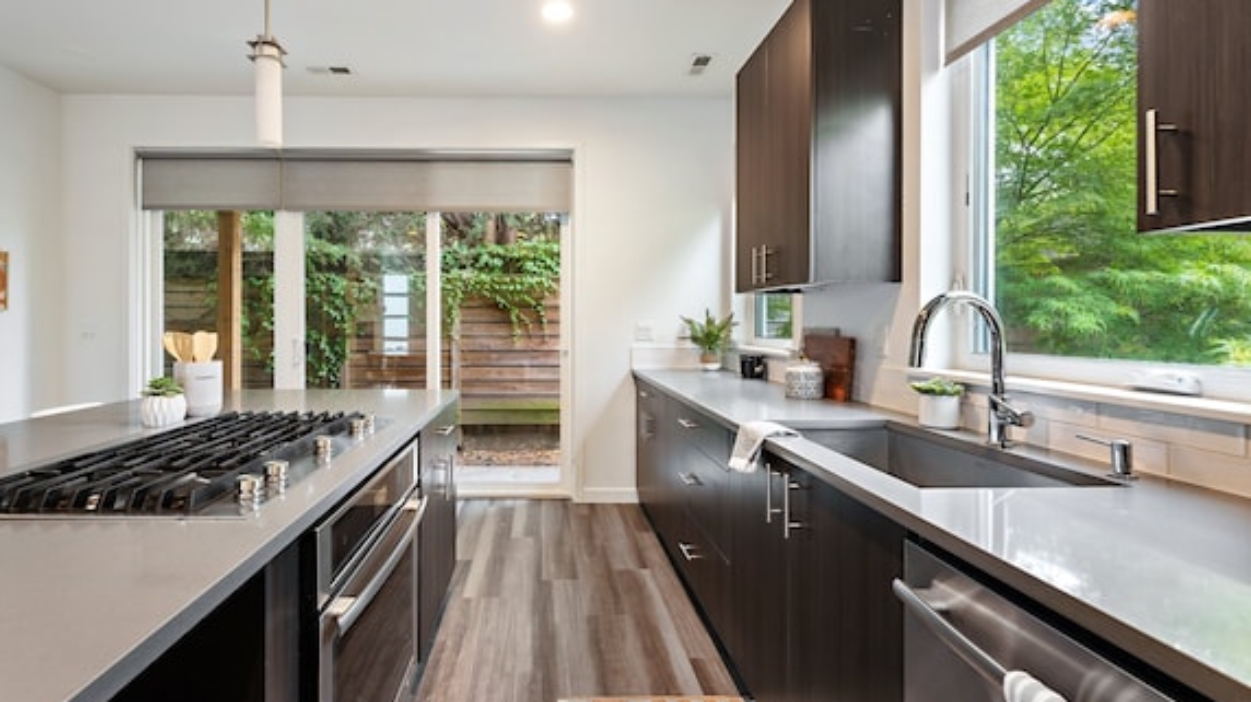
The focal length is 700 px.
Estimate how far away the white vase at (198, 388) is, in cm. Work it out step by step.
Opposite edges: (199, 362), (199, 417)
Physical size: about 16.4 cm
Size in the image = 417 - 362 = 55 px
Distance from the camera = focal length * physical size / size in the image = 700 * 16.4 / 55 = 208.7 cm
